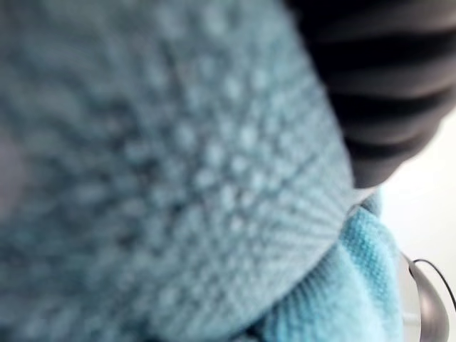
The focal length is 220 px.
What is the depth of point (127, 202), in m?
0.037
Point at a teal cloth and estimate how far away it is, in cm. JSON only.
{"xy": [169, 128], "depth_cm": 3.6}
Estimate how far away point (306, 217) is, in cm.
5.1
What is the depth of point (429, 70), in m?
0.045
